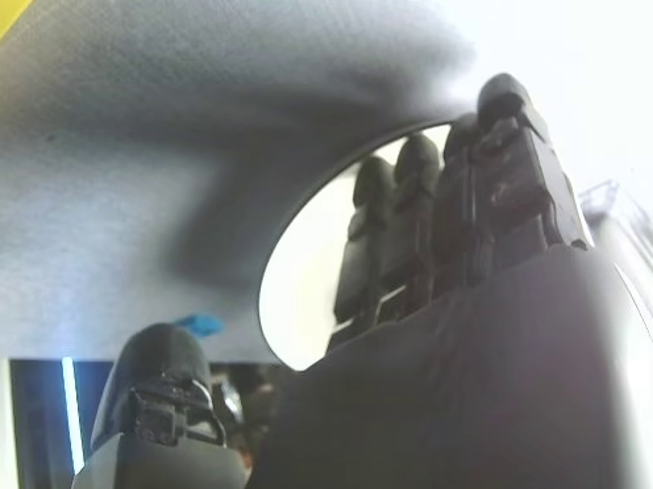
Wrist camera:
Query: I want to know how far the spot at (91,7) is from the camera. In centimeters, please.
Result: The camera is 11.0 centimeters from the spot at (91,7).
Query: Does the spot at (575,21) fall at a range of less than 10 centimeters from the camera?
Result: No
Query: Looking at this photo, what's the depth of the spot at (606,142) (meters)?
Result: I'd say 0.281 meters.
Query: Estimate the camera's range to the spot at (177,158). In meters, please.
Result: Roughly 0.171 meters from the viewpoint.
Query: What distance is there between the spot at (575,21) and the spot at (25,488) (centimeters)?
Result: roughly 63.0 centimeters
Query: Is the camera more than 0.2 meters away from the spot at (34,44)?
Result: No
